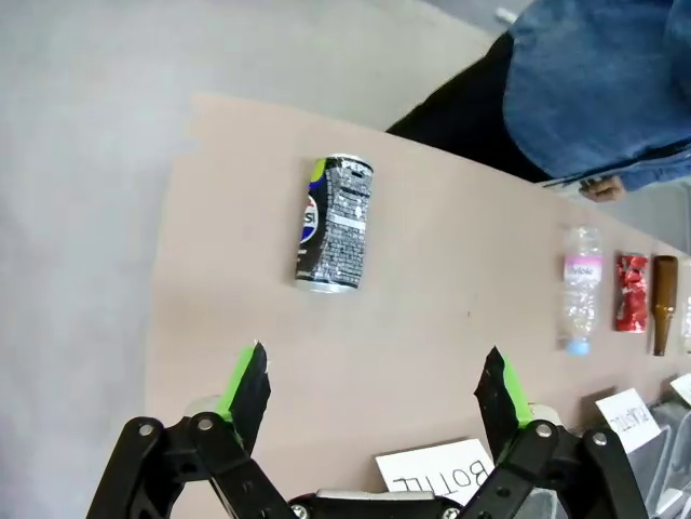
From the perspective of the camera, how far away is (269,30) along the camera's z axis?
121.9 cm

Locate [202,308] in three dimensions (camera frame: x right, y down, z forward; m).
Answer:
(-0.122, 0.037, 0.320)

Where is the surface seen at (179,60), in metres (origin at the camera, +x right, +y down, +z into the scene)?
(-0.553, -0.685, 1.105)

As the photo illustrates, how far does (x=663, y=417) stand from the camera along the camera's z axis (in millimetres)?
542

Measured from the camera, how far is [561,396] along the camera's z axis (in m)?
0.479

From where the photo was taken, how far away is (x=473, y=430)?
0.419 metres

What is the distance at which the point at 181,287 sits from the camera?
0.314 meters

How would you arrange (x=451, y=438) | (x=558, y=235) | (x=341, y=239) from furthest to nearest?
(x=558, y=235) → (x=451, y=438) → (x=341, y=239)

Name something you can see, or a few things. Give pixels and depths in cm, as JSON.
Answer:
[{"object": "dark can", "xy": [336, 223], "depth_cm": 31.4}]

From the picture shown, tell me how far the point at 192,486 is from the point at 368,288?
25.6 cm

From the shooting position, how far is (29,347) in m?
0.898

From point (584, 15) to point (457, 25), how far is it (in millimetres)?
1469

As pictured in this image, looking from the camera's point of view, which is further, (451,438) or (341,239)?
(451,438)

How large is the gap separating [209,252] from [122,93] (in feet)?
3.541

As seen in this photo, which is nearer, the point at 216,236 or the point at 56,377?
the point at 216,236

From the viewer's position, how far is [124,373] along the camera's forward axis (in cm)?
102.6

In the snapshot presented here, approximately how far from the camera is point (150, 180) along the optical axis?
1075 mm

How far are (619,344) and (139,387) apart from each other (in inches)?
48.04
